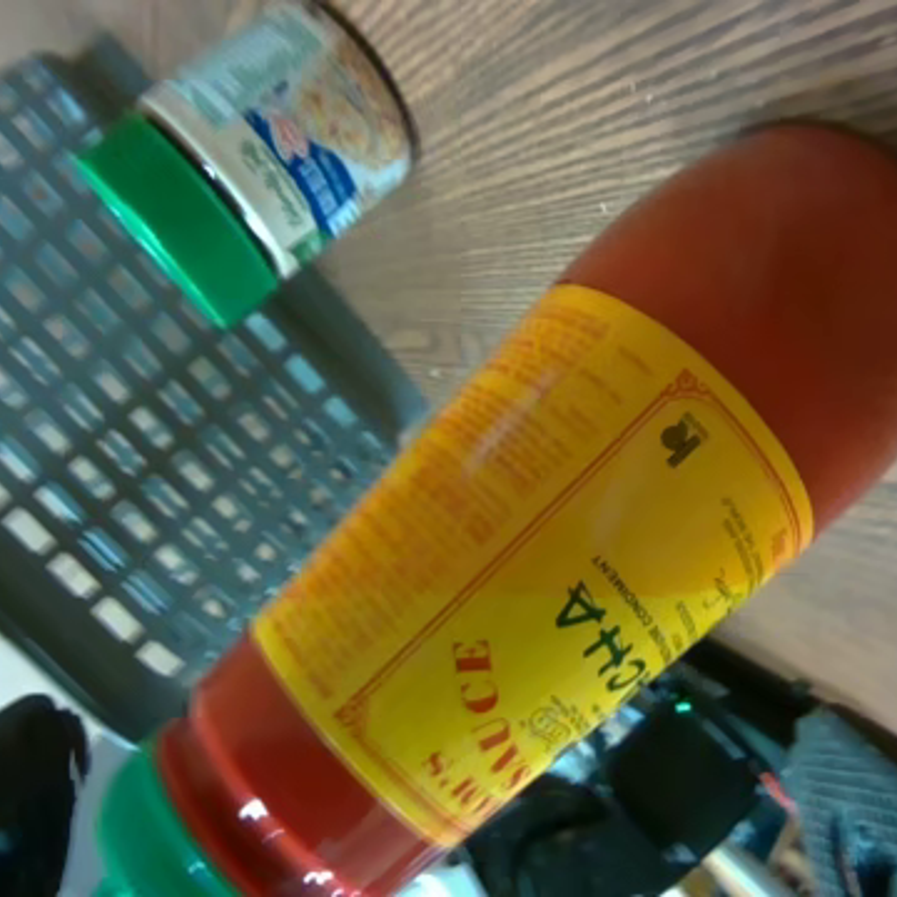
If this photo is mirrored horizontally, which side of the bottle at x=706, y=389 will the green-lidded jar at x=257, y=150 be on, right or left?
right
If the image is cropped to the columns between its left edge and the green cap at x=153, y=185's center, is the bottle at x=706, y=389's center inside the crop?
no
